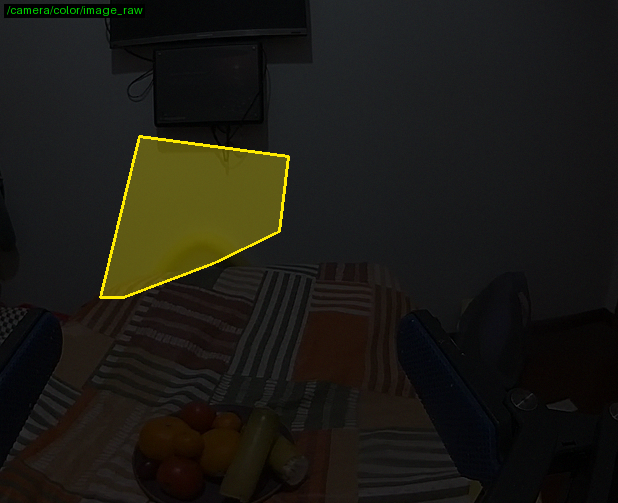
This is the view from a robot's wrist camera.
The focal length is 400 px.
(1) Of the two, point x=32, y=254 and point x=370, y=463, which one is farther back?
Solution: Point x=32, y=254
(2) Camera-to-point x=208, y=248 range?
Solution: 1.49 m
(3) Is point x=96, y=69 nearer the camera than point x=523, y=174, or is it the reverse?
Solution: Point x=96, y=69
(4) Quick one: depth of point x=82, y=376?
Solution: 0.54 m
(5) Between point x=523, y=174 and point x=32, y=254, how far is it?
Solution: 2.18 m
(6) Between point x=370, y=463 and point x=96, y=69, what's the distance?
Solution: 1.54 m
